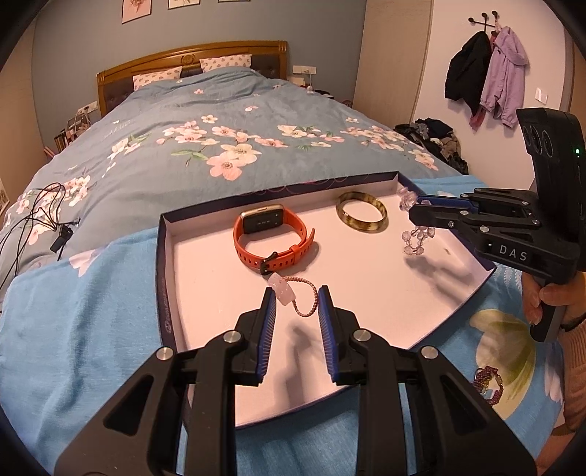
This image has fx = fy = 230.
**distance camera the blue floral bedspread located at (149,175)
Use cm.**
The distance from the camera to the blue floral bedspread located at (149,175) is 36.3 centimetres.

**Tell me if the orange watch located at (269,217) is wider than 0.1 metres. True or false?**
false

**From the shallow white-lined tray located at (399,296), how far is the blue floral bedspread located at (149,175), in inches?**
The Euclidean distance from the shallow white-lined tray located at (399,296) to the blue floral bedspread located at (149,175) measures 17.8 inches.

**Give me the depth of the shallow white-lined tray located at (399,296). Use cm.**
The distance between the lens and the shallow white-lined tray located at (399,296) is 17.8 centimetres.

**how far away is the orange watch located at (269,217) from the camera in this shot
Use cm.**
The distance from the camera to the orange watch located at (269,217) is 21.1 centimetres.

